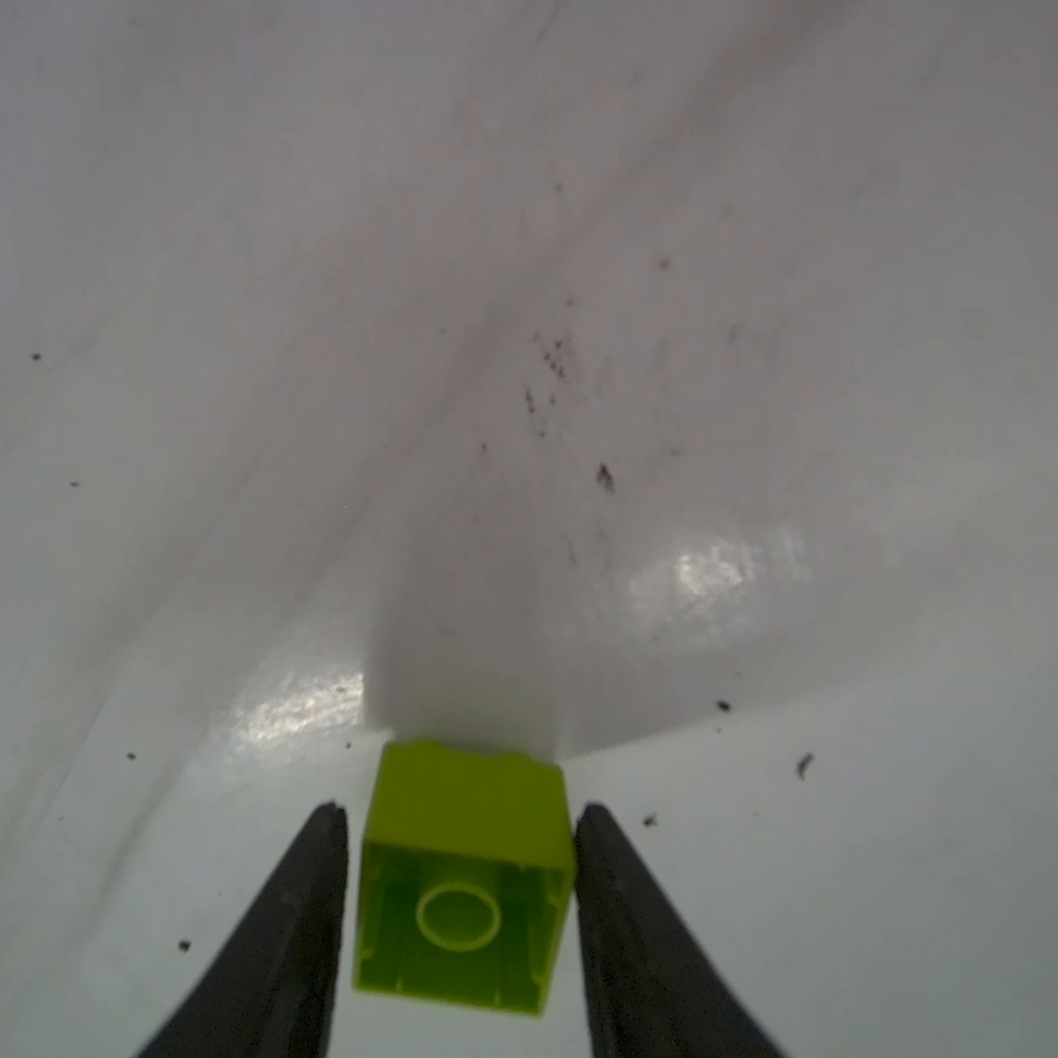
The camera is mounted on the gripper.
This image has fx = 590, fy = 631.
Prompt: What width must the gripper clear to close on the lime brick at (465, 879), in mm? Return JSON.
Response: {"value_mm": 32}

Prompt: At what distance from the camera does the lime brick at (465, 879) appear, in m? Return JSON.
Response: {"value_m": 0.09}

